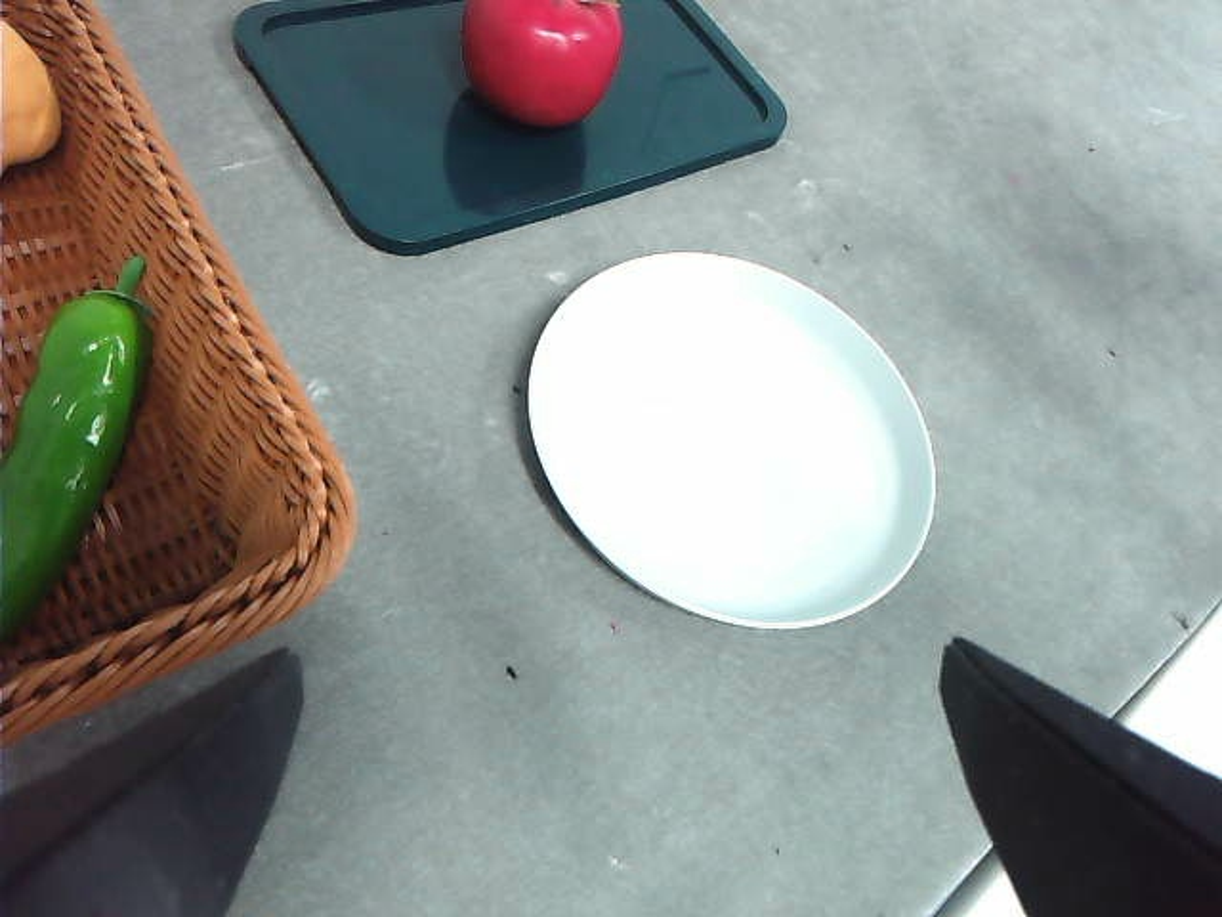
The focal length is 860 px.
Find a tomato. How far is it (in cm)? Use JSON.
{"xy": [541, 54], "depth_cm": 40.5}
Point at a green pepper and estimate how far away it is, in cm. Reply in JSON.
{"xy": [65, 430], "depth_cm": 27.4}
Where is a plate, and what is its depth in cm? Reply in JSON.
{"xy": [732, 438], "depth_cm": 38.9}
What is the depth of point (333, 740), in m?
0.289
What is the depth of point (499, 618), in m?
0.324
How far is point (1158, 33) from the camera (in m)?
0.717
